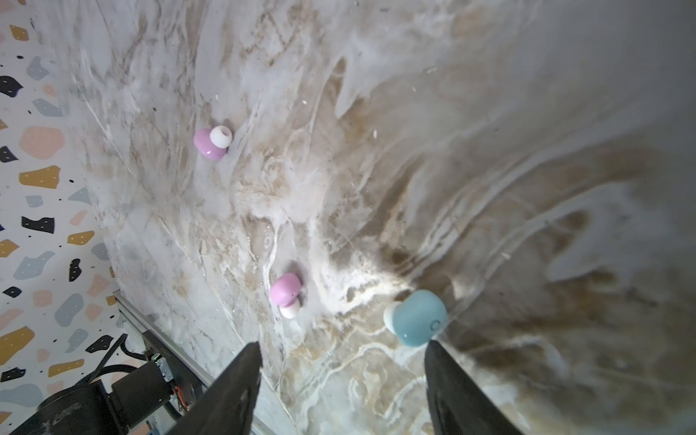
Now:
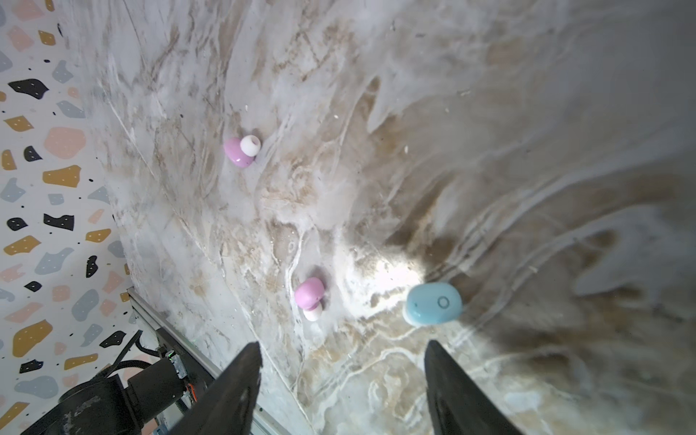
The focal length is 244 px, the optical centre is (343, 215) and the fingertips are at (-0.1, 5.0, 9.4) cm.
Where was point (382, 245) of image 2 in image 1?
[356, 237]
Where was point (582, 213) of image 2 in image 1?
[553, 194]
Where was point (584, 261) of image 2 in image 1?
[556, 245]
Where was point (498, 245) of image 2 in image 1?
[470, 231]
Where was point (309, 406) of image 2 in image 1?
[292, 406]
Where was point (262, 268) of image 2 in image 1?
[241, 265]
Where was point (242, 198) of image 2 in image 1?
[217, 193]
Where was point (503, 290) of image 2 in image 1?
[476, 279]
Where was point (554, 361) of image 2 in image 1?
[529, 351]
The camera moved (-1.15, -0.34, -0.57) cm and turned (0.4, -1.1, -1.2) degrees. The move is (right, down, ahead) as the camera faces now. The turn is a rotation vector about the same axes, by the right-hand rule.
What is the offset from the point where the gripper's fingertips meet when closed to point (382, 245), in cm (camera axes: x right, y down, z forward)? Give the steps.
In image 1: (356, 237)
Lens distortion: small
With the camera's turn undone = (356, 237) rotated by (-0.4, 1.1, 1.2) degrees = (360, 239)
Shift in x = 360 − 382 = -22 px
Pixels from centre = 360 − 343 = 17 px
Depth = (focal length × move right − pixels from centre × move ahead) ÷ shift = (244 × (-1.15) − 17 × (-0.57)) ÷ (-22) = (-280.6 − (-9.69)) ÷ (-22) = -270.91 ÷ (-22) = 12.3 cm
Right of the camera = (x − centre x) × depth ÷ focal length = (382 − 343) × 12.3 ÷ 244 = 2.0 cm
Down from the camera = (y − centre y) × depth ÷ focal length = (245 − 215) × 12.3 ÷ 244 = 1.5 cm
From the fingertips = (right, down, depth) − fingertips = (2.0, 1.5, 12.3) − (-0.1, 5.0, 9.4) = (2.1, -3.5, 2.9) cm
If I closed now, would that point be between the fingertips? no
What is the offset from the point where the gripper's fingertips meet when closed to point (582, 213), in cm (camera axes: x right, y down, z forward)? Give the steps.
In image 1: (553, 194)
Lens distortion: small
With the camera's turn undone = (553, 194) rotated by (-0.4, 1.1, 1.2) degrees = (562, 200)
Shift in x = 562 − 582 = -20 px
Pixels from centre = 562 − 343 = 219 px
Depth = (focal length × move right − pixels from centre × move ahead) ÷ shift = (244 × (-1.15) − 219 × (-0.57)) ÷ (-20) = (-280.6 − (-124.83)) ÷ (-20) = -155.77 ÷ (-20) = 7.8 cm
Right of the camera = (x − centre x) × depth ÷ focal length = (582 − 343) × 7.8 ÷ 244 = 7.6 cm
Down from the camera = (y − centre y) × depth ÷ focal length = (213 − 215) × 7.8 ÷ 244 = -0.1 cm
From the fingertips = (right, down, depth) − fingertips = (7.6, -0.1, 7.8) − (-0.1, 5.0, 9.4) = (7.7, -5.1, -1.6) cm
If I closed now, would that point be between the fingertips? no
